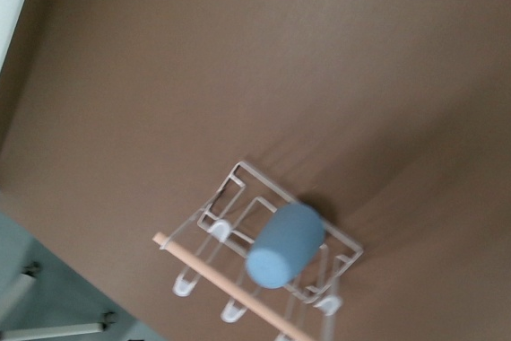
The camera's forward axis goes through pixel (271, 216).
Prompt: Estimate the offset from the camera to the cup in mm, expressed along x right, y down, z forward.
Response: 16, 32, 381

